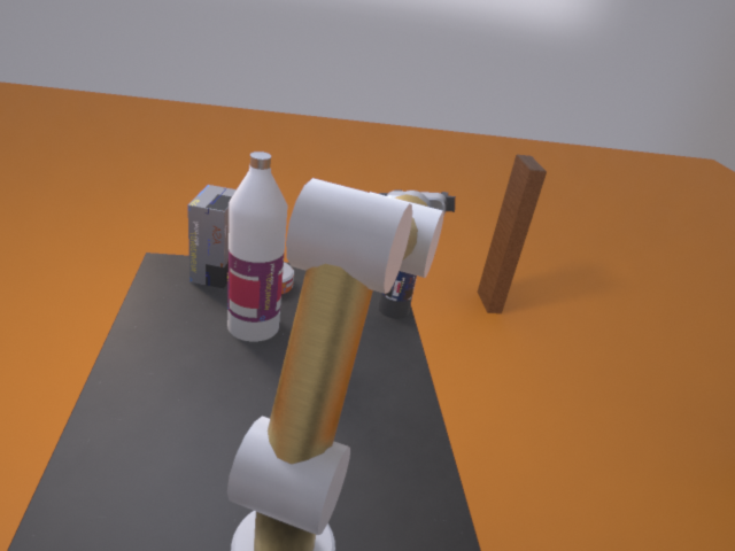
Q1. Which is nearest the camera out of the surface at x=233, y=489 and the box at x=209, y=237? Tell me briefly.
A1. The surface at x=233, y=489, I think.

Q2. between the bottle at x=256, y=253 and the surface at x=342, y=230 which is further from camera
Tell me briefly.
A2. The bottle at x=256, y=253 lies farther out.

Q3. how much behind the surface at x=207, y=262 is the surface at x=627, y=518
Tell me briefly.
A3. The surface at x=627, y=518 sits 33.9 inches further back.

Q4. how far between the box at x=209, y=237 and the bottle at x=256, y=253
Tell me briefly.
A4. It comes to 7.7 inches.

